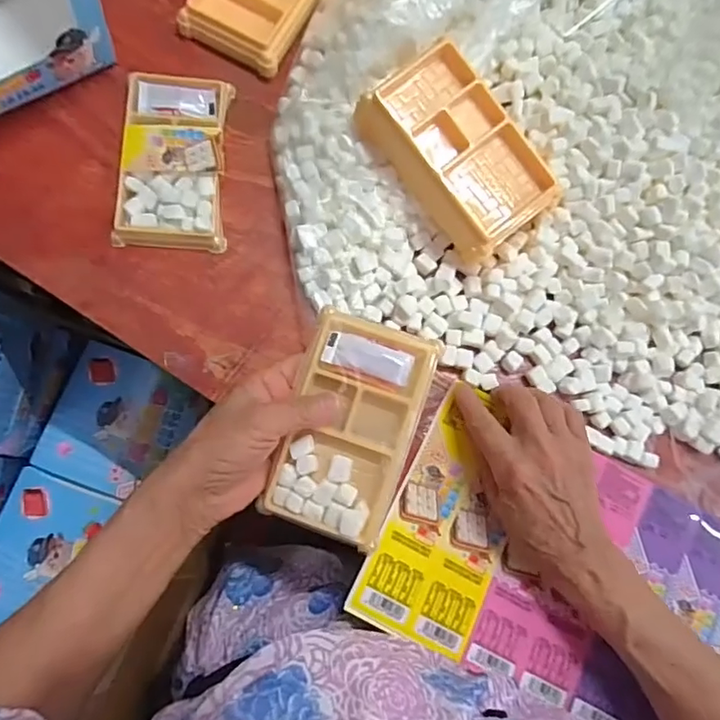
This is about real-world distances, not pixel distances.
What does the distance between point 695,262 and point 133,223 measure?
0.41 m

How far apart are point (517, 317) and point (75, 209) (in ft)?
1.09

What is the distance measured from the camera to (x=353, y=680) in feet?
0.86

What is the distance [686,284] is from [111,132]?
1.469ft

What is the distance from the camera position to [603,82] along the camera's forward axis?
0.42 meters

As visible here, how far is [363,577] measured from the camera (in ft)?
1.18

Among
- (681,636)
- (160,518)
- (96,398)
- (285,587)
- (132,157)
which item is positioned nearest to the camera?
(160,518)

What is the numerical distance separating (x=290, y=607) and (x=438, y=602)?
10.9 cm

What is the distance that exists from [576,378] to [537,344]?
0.04 m

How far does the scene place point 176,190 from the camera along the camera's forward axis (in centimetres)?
38.4

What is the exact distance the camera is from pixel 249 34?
0.41 m

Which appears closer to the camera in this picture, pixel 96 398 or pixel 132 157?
pixel 132 157

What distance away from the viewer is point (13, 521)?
55.1cm

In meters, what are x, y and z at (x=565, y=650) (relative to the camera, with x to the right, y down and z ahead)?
(0.141, 0.199, 0.367)

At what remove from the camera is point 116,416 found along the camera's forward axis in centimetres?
56.8

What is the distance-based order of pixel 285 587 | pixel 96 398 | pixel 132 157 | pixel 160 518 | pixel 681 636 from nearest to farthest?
pixel 160 518, pixel 681 636, pixel 132 157, pixel 285 587, pixel 96 398

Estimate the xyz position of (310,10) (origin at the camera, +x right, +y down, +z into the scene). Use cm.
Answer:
(-4.0, -28.1, 43.1)

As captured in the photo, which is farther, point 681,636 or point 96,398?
point 96,398

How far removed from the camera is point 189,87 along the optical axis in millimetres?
405

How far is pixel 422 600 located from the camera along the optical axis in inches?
14.20

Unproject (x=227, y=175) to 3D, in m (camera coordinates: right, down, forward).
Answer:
(-0.100, -0.139, 0.404)

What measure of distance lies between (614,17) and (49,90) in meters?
0.45
